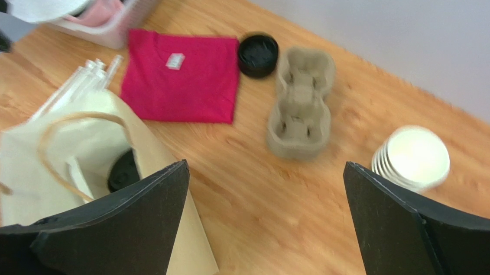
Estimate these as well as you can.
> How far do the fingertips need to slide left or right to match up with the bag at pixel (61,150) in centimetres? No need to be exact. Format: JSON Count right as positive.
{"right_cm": -25}
